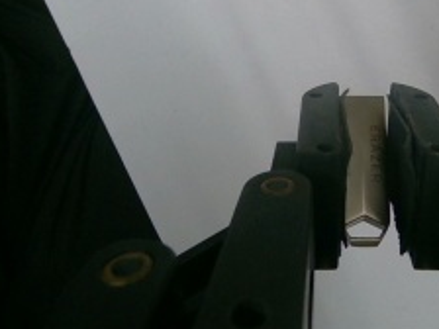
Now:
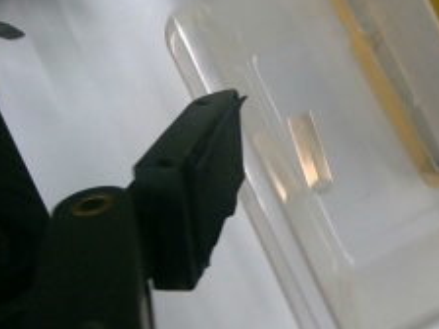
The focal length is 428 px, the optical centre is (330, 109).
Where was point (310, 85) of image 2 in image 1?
out of view
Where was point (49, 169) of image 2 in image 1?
out of view
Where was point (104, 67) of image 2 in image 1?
out of view
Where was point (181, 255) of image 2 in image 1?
on the gripper
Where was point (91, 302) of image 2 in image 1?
on the gripper
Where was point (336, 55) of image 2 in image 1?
out of view
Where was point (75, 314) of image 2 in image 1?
on the gripper
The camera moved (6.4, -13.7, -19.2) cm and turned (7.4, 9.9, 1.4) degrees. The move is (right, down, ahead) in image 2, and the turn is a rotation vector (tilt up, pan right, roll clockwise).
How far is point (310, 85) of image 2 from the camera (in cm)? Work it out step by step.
Same point in image 1: out of view, so can't triangulate
Depth by eye ≈ 42.3 cm
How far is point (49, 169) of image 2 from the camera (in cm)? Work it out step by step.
Same point in image 1: out of view, so can't triangulate
Depth by eye ≈ 40.8 cm
